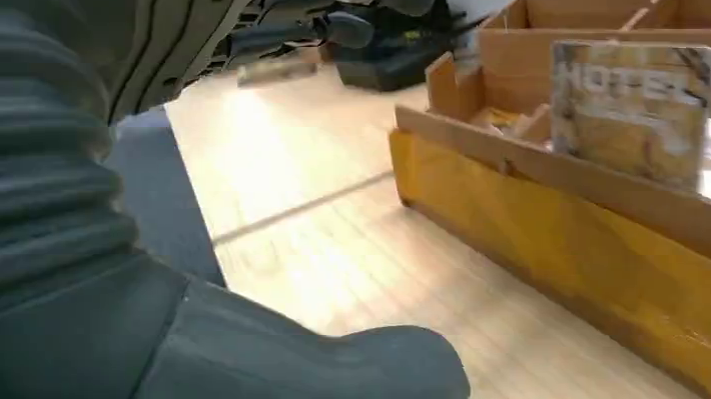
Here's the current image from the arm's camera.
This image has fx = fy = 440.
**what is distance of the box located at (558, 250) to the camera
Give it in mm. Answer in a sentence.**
By my estimate, the box located at (558, 250) is 181 millimetres from the camera.

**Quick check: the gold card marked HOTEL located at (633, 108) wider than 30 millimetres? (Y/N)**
Y

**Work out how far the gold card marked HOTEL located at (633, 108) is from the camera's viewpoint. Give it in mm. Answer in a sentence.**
From the viewpoint of this photo, the gold card marked HOTEL located at (633, 108) is 138 millimetres away.

